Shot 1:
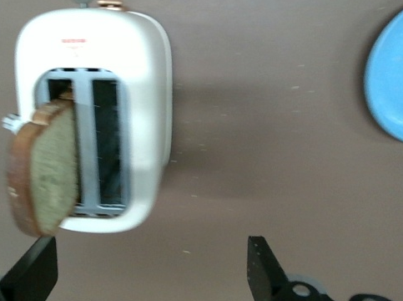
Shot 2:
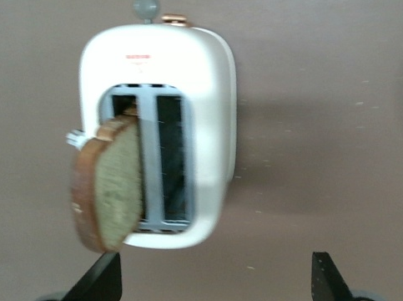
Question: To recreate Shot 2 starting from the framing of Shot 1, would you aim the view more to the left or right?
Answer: Left.

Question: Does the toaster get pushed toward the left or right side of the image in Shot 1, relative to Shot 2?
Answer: Left.

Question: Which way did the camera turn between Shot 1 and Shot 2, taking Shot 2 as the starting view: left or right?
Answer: Right.

